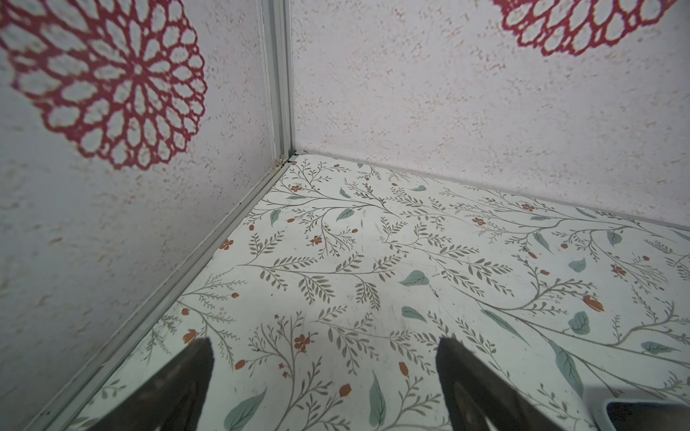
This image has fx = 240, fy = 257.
[request] What's the additional depth of the spot at pixel (313,131) compared with the spot at pixel (610,65)?
[reply] 176 millimeters
[request] how far is it the spot at pixel (373,34) to the spot at pixel (170,102)
[reply] 294 millimeters
[request] Estimate how far from the lens the spot at pixel (593,330) is.
[reply] 221 millimeters
[request] Roughly how far is the spot at pixel (316,157) from the spot at pixel (501,192) in the actual scene?
[reply] 309 millimeters
[request] What's the 3D distance the spot at pixel (610,65) to the spot at pixel (313,131)?
[reply] 420 millimeters
[request] Range to the spot at pixel (170,102)?
[reply] 263 millimeters
